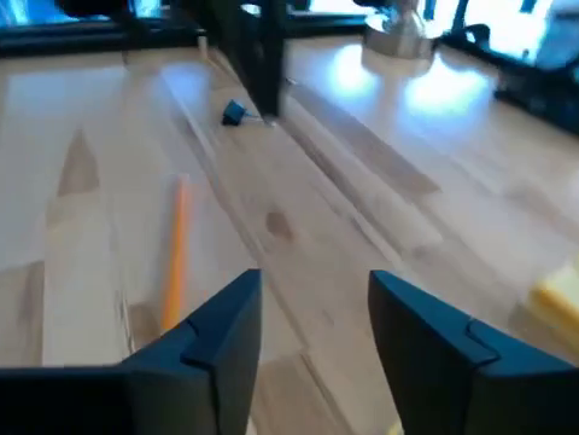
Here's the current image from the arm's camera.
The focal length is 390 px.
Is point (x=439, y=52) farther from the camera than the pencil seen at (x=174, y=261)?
yep
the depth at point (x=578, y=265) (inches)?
Its depth is about 10.5in.
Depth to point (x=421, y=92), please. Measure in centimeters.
It's roughly 50.9cm from the lens.
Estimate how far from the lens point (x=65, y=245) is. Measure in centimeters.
Estimated at 25.7cm.
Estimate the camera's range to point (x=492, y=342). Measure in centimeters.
That's 6.7cm.
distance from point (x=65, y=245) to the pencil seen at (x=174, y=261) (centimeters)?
Somewhere around 7.6cm.
